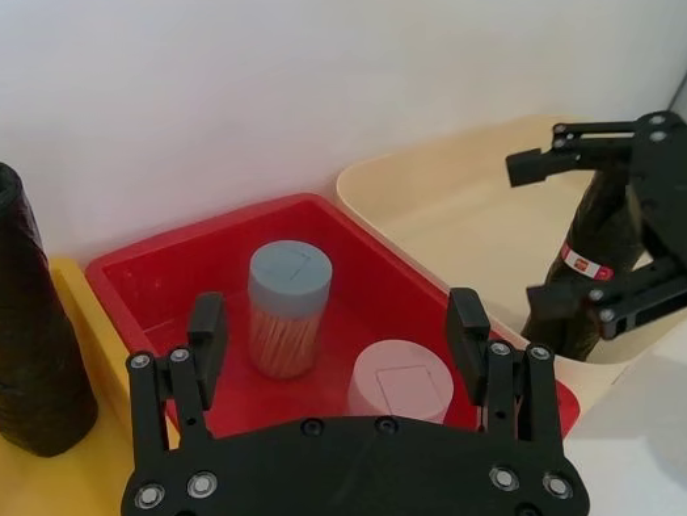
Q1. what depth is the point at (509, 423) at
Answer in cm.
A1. That's 13.4 cm.

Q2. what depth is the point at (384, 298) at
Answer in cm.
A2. That's 37.7 cm.

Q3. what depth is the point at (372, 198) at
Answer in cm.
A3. That's 47.1 cm.

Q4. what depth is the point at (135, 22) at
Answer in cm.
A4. That's 26.6 cm.

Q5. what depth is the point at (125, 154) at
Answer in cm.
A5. That's 30.0 cm.

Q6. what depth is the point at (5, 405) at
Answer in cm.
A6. That's 25.0 cm.

